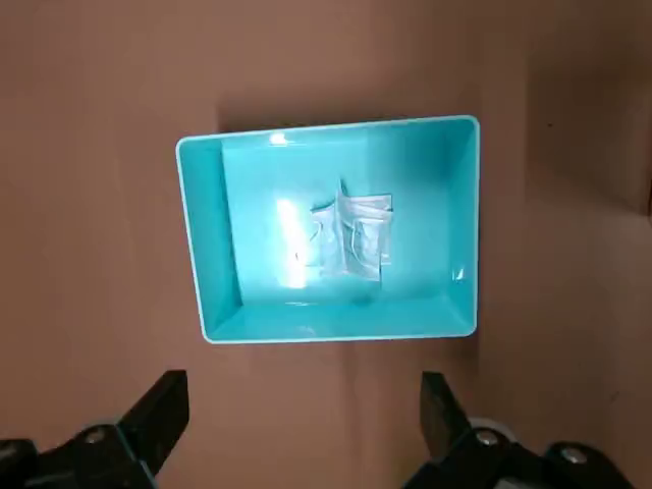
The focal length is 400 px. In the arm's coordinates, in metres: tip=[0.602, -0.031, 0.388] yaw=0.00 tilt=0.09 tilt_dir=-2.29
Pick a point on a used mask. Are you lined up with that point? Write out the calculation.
Used mask: pixel (354, 238)
Where the gripper would land: (343, 232)
Offset right in the picture ≈ 0.014 m
Offset up in the picture ≈ -0.009 m
Picture right, in the arm's axes = (cos(yaw), sin(yaw)) = (cos(0.00), sin(0.00)) = (1.000, 0.000)
Picture up, in the arm's axes = (-sin(yaw), cos(yaw)) = (0.000, 1.000)
Move = offset right × picture right + offset up × picture up = 0.014 × (1.000, 0.000) + (-0.009) × (0.000, 1.000) = (0.014, -0.009) m
Target = tip + move = (0.602, -0.031) + (0.014, -0.009) = (0.616, -0.040) m
Length of the move = √(0.014² + (-0.009)²) = 0.017 m
Lined up (within 0.02 m)? 0.017 < 0.02, so yes
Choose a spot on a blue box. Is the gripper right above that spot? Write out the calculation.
Blue box: pixel (208, 238)
Where the gripper would land: (343, 232)
Offset right in the picture ≈ -0.164 m
Offset up in the picture ≈ 0.001 m
Picture right, in the arm's axes = (cos(yaw), sin(yaw)) = (cos(0.00), sin(0.00)) = (1.000, 0.000)
Picture up, in the arm's axes = (-sin(yaw), cos(yaw)) = (0.000, 1.000)
Move = offset right × picture right + offset up × picture up = -0.164 × (1.000, 0.000) + 0.001 × (0.000, 1.000) = (-0.164, 0.001) m
Target = tip + move = (0.602, -0.031) + (-0.164, 0.001) = (0.438, -0.030) m
Length of the move = √((-0.164)² + 0.001²) = 0.164 m
Lined up (within 0.02 m)? 0.164 ≥ 0.02, so no
